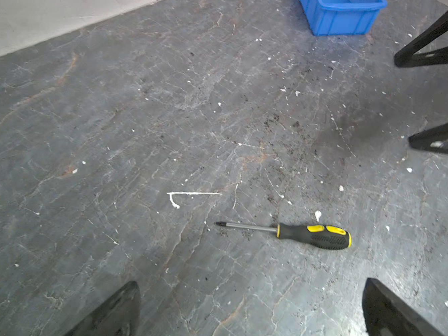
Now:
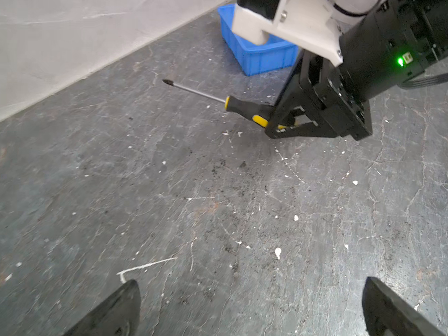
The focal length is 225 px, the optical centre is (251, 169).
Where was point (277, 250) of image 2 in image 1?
[318, 212]
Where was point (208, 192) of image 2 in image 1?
[258, 142]
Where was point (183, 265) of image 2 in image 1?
[227, 202]
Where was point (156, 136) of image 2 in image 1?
[215, 77]
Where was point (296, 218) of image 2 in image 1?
[342, 188]
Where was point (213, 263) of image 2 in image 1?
[255, 208]
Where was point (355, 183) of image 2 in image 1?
[409, 170]
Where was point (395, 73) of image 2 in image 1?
moved
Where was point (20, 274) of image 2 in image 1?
[85, 171]
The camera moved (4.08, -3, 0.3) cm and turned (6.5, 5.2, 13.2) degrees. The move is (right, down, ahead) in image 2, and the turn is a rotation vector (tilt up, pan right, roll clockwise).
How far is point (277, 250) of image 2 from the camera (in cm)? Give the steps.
Match in image 1: (318, 212)
Lens distortion: small, but non-square pixels can throw off triangulation
Depth ≈ 29.2 cm
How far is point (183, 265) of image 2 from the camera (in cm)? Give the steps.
Match in image 1: (227, 202)
Lens distortion: small, but non-square pixels can throw off triangulation
Depth ≈ 28.0 cm
